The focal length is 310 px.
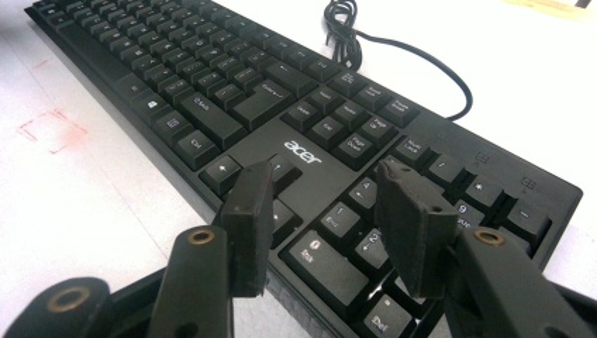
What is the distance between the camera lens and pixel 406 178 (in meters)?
0.086

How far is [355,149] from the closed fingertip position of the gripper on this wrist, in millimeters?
51

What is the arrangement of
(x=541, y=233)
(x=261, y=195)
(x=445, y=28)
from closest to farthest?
(x=261, y=195) < (x=541, y=233) < (x=445, y=28)

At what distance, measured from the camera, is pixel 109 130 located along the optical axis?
20.0 cm

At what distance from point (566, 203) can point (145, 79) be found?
0.247 metres

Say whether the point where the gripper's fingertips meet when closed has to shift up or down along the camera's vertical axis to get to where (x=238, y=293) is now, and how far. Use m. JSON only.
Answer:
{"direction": "down", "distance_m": 0.024}

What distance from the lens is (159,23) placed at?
0.249 meters

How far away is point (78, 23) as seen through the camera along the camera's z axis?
261mm

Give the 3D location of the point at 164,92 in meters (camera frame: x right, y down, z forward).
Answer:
(-0.085, -0.048, 0.194)

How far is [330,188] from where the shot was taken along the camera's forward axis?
5.81 inches

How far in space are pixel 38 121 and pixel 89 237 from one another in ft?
0.367

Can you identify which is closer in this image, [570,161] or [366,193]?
[366,193]

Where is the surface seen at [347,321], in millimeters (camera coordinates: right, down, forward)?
(18, 57, 112)

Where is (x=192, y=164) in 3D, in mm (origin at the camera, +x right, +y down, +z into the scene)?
(-54, -2, 157)

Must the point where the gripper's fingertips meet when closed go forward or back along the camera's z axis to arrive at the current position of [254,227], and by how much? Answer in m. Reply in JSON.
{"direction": "back", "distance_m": 0.040}

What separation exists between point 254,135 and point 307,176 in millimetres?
41

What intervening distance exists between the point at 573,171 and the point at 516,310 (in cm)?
18.2

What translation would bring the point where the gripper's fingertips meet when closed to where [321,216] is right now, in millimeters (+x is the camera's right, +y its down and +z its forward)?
(2, 15, 26)

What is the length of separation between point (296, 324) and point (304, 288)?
0.018 m

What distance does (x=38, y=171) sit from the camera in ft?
0.589

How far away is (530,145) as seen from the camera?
0.191m

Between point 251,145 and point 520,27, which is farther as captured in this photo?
point 520,27

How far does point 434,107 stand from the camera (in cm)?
21.1

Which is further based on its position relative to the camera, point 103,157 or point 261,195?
point 103,157

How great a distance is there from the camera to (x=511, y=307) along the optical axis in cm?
4.9

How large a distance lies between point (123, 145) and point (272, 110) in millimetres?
98

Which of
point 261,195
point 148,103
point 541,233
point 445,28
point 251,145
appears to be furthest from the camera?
point 445,28
